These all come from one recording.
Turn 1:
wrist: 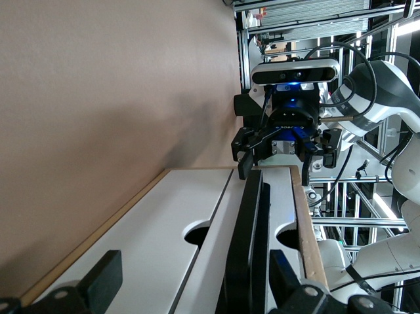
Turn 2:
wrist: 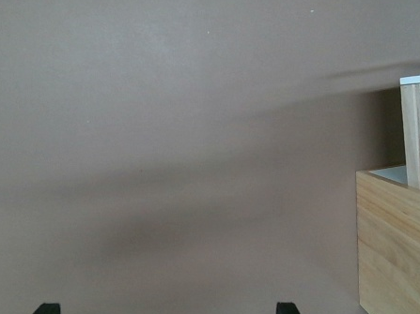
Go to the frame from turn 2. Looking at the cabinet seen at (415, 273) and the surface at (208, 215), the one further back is the surface at (208, 215).
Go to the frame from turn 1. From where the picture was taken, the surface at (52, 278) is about 20.1 centimeters away.
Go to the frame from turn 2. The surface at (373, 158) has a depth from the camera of 62.7 centimeters.
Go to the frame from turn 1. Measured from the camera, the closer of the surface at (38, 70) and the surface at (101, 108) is the surface at (38, 70).
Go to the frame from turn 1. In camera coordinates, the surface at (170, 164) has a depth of 43.6 centimeters.
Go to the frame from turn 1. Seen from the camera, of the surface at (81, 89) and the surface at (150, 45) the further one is the surface at (150, 45).
